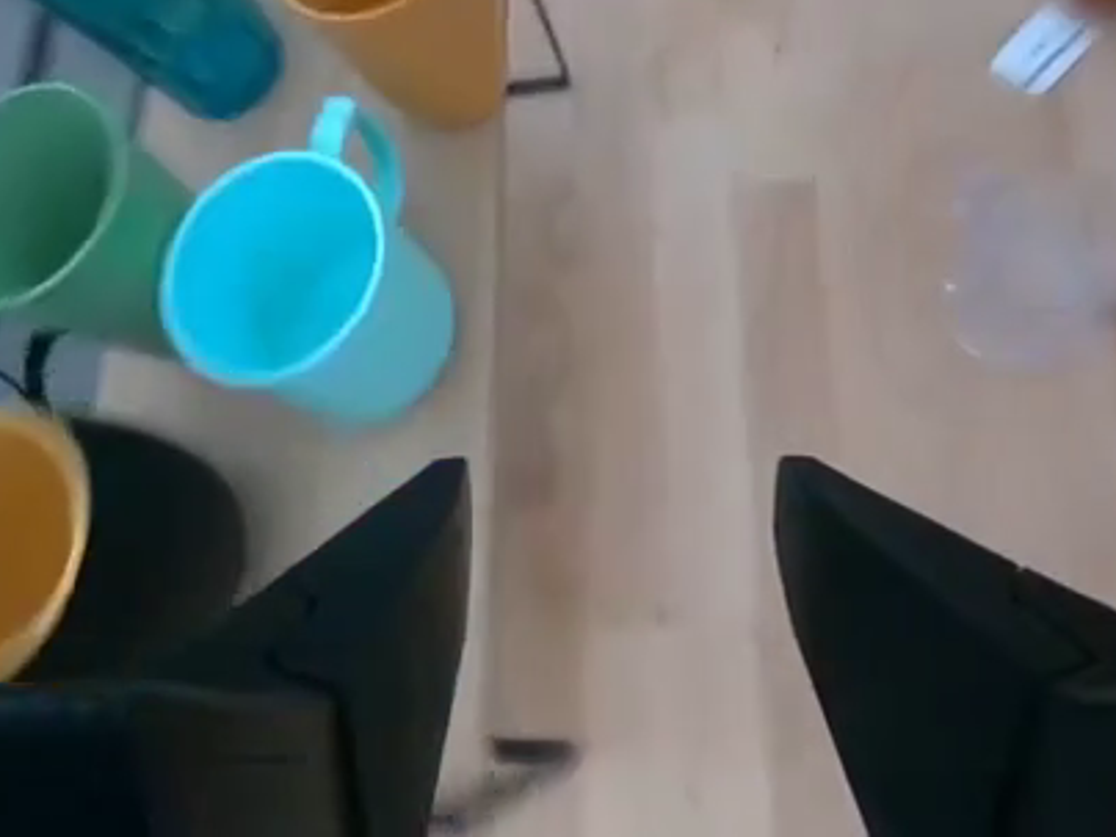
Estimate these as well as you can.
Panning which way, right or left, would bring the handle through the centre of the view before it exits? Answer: Left
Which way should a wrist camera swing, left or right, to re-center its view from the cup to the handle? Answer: Right
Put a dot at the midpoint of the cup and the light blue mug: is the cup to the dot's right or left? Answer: Left
